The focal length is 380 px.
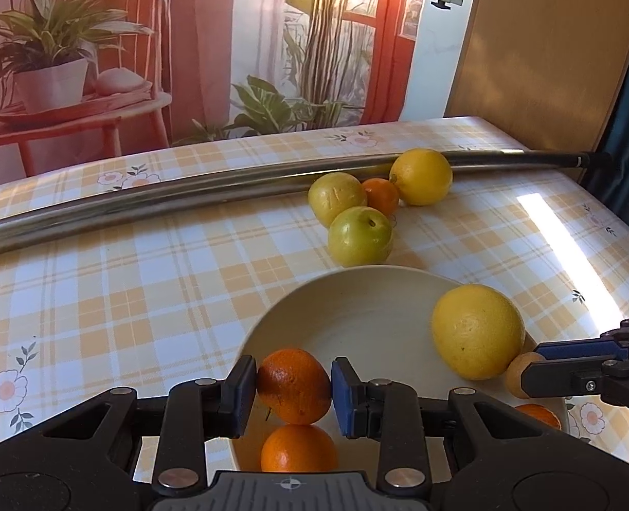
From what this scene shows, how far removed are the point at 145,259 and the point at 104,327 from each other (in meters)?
0.065

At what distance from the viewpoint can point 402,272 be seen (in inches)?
9.95

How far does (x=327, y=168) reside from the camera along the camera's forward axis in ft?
1.141

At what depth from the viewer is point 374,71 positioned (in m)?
0.730

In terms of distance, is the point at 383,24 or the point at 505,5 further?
the point at 383,24

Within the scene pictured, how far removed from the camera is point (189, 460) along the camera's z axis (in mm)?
62

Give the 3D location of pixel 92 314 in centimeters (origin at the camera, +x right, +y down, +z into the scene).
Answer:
(-14.7, 3.8, 22.4)

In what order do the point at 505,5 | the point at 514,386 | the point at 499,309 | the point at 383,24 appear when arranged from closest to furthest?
the point at 514,386, the point at 499,309, the point at 505,5, the point at 383,24

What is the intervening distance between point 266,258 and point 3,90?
0.610m

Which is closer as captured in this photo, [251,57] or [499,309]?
[499,309]

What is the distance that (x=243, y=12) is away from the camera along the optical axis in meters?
0.572

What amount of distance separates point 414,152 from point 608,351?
0.790 feet

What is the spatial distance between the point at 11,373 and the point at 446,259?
1.107 feet

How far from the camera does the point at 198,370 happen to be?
8.21 inches

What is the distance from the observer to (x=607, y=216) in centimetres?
43.7

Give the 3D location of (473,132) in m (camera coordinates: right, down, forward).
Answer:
(0.259, -0.200, 0.564)

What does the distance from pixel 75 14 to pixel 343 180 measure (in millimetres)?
550

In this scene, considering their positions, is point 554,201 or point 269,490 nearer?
point 269,490

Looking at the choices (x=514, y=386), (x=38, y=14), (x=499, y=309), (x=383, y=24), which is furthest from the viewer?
(x=383, y=24)

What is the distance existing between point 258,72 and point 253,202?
0.447 metres

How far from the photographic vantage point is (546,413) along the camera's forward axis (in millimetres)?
170

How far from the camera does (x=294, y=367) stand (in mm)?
142

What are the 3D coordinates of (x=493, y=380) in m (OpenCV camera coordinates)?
(0.115, 0.078, 0.217)
